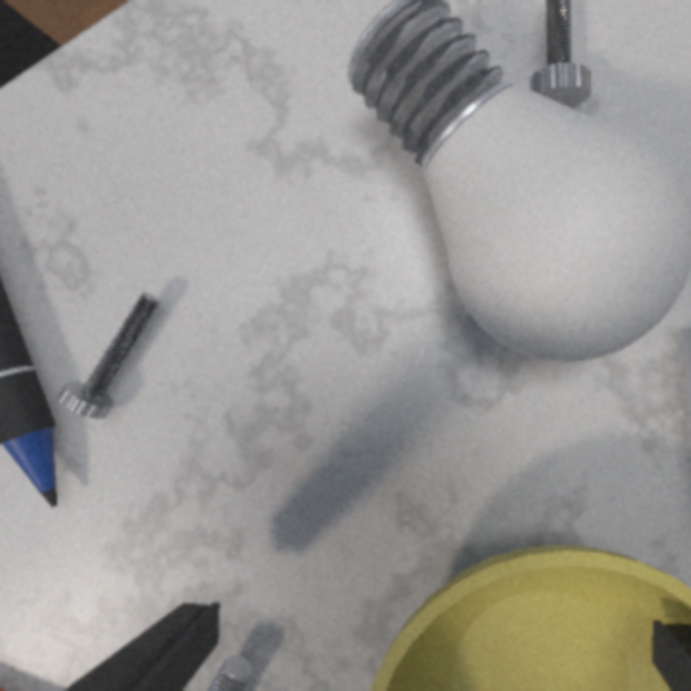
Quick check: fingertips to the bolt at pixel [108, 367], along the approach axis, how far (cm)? Looking down the gripper's axis, the fingertips are behind the bolt at pixel [108, 367] by 0.9cm.
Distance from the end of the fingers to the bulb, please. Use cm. Right now, the bulb is 9.5cm from the gripper tips.
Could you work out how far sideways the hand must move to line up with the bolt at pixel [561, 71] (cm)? Lining my fingers up with the bolt at pixel [561, 71] takes a sideways move of 2.9cm right.
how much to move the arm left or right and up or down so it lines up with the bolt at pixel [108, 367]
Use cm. Pointing the fingers straight at the bolt at pixel [108, 367] calls for a shift of 7.9cm left and 5.8cm up.
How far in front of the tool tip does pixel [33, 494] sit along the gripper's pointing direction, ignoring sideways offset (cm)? Only counting the approach direction, pixel [33, 494] is forward of the fingertip plane by 1.8cm.
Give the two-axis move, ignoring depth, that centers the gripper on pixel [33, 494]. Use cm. Centering the claw on pixel [33, 494] means moving it 10.3cm left and 2.5cm up.
